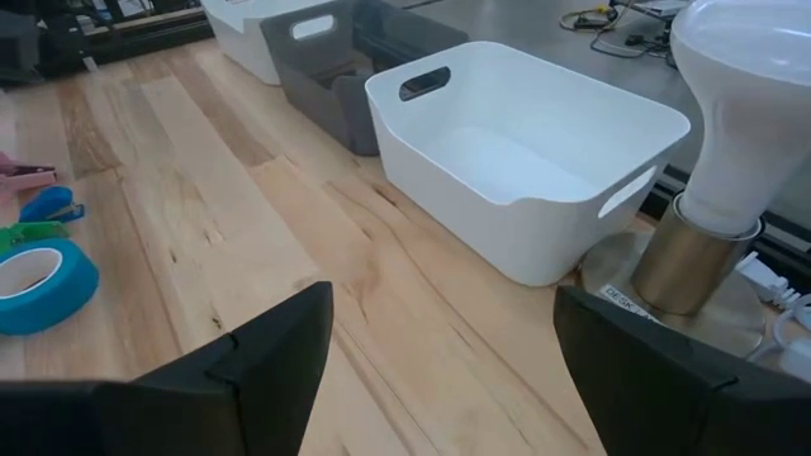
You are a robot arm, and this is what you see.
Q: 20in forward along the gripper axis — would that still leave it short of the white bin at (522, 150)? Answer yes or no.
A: No
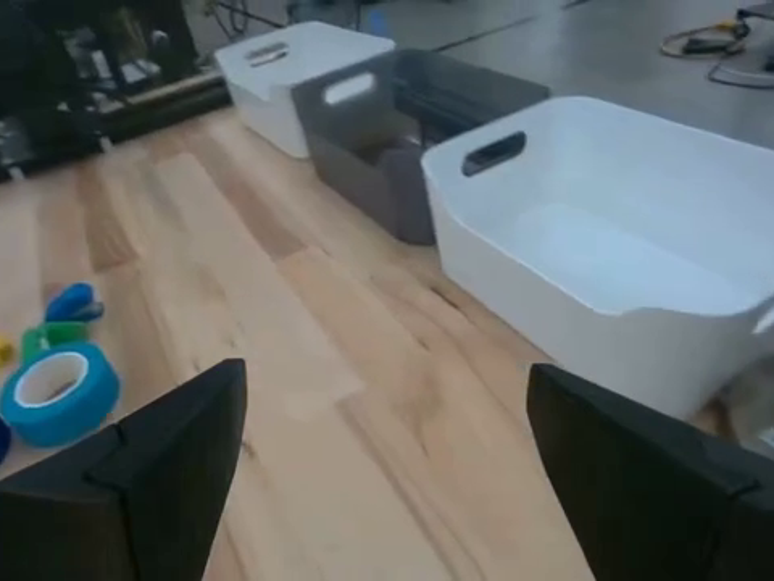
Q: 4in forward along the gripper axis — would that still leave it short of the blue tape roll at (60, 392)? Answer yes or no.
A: Yes
